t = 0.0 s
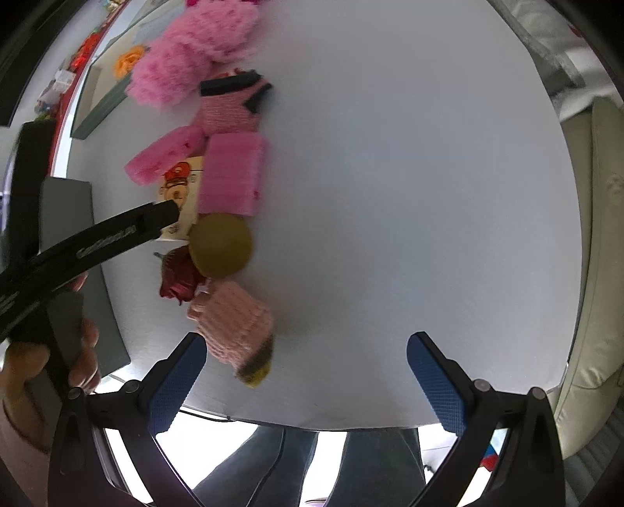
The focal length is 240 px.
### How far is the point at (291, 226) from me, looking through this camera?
0.172 m.

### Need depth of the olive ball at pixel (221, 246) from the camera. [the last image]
0.158 m.

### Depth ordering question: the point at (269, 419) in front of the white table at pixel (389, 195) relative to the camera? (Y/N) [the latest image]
N.

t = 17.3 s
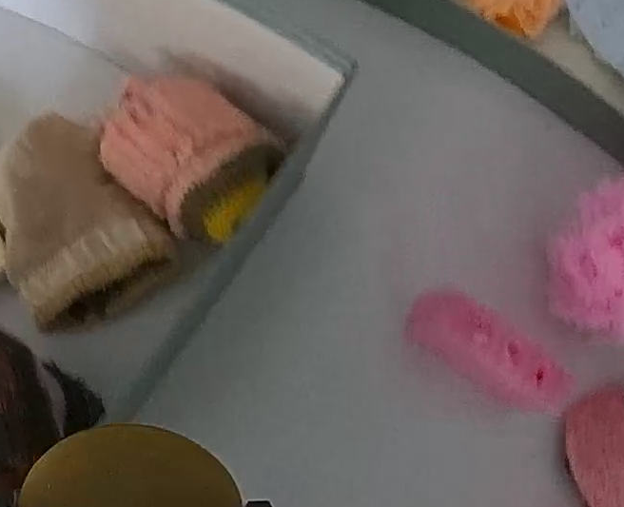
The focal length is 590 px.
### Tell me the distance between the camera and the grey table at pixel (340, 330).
0.261 m.

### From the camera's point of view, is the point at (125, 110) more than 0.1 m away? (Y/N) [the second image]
Y.

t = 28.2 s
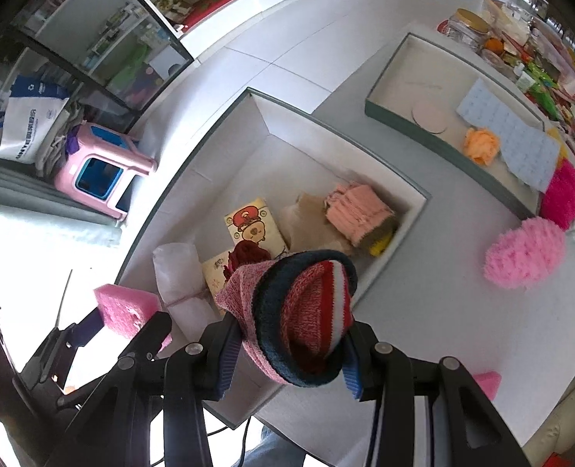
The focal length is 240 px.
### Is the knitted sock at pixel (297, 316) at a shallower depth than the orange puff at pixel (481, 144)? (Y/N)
Y.

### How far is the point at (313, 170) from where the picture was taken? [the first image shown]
0.165 m.

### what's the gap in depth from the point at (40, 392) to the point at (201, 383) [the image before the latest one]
0.068 m.

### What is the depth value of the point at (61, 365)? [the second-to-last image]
0.230 m.

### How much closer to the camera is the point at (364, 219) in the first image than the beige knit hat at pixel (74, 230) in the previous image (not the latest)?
0.064 m.

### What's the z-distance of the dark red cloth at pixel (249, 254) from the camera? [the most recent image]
0.243 m.

